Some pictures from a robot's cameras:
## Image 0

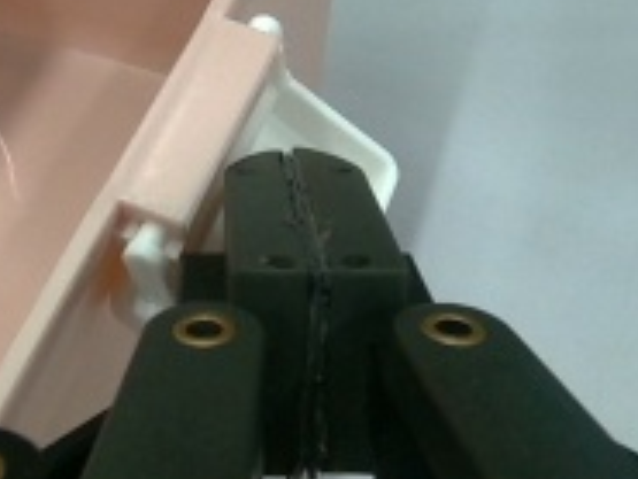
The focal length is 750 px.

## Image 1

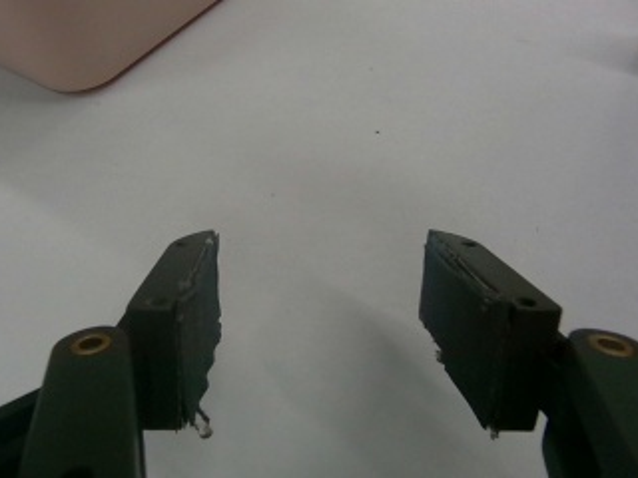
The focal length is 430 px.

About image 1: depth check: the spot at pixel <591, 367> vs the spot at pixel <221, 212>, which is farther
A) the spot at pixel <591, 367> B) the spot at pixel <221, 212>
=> B) the spot at pixel <221, 212>
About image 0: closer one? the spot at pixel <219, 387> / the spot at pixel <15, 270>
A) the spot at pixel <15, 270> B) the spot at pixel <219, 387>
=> B) the spot at pixel <219, 387>
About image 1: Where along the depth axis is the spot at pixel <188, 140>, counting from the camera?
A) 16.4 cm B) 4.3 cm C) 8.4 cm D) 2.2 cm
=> A) 16.4 cm
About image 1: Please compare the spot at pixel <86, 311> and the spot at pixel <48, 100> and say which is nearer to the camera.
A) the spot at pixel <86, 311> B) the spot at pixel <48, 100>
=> A) the spot at pixel <86, 311>
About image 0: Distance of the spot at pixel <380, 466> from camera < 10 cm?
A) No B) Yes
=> B) Yes
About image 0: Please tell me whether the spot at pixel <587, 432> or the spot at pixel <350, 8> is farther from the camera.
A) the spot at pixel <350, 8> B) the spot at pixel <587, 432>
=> A) the spot at pixel <350, 8>
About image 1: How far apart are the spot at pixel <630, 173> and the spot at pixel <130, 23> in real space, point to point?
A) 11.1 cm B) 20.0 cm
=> B) 20.0 cm
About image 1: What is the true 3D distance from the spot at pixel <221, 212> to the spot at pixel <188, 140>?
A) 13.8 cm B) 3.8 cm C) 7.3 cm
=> B) 3.8 cm
